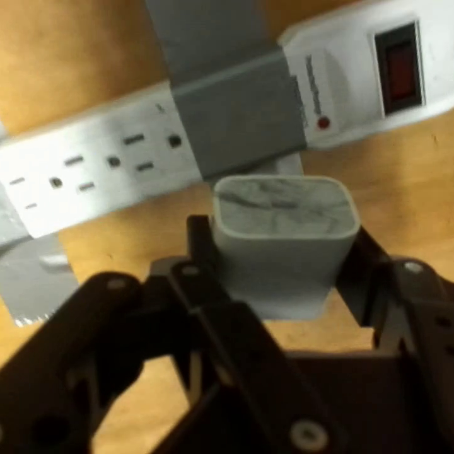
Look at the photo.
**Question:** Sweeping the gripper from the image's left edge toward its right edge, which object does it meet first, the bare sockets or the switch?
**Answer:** the bare sockets

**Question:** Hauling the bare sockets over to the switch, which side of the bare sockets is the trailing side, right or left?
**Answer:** left

